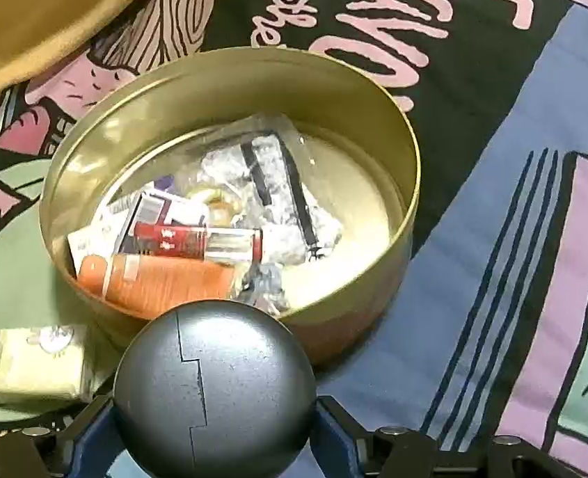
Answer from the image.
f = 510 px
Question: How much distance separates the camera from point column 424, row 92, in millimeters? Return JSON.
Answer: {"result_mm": 482}

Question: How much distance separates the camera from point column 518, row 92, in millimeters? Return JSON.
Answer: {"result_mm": 471}

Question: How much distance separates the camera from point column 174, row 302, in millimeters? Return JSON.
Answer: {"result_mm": 306}

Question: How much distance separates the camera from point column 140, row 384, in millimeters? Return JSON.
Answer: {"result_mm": 119}

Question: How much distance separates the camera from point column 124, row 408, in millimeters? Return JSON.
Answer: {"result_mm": 116}

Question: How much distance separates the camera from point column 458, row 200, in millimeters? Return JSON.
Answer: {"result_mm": 400}

